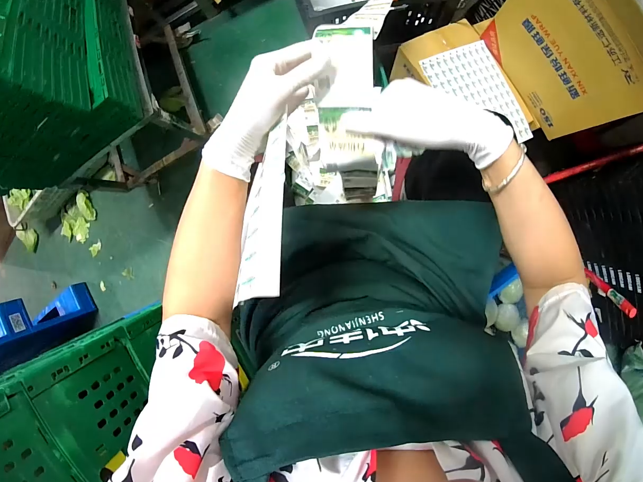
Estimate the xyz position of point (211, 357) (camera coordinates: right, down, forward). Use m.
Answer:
(-0.101, 0.108, 0.275)

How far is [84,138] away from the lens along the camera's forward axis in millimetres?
580

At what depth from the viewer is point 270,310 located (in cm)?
52.1

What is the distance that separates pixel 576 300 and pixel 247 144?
37.6cm

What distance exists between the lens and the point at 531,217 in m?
0.277

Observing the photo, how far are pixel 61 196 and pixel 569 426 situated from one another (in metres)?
1.733

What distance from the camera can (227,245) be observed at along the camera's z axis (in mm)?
333

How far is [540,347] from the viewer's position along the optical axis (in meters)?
0.250

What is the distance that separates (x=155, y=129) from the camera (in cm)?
114.2

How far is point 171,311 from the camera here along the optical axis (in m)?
0.329

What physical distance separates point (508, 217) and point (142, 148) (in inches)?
51.93

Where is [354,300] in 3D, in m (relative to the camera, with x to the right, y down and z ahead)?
(0.043, 0.078, 0.418)

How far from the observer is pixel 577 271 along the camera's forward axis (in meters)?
0.275

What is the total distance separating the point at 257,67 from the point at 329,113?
84 millimetres

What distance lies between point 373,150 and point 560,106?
0.581m

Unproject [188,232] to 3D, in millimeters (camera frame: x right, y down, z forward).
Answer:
(-139, -9, 320)

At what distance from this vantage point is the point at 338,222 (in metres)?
0.512

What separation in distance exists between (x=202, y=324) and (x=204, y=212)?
0.118 meters
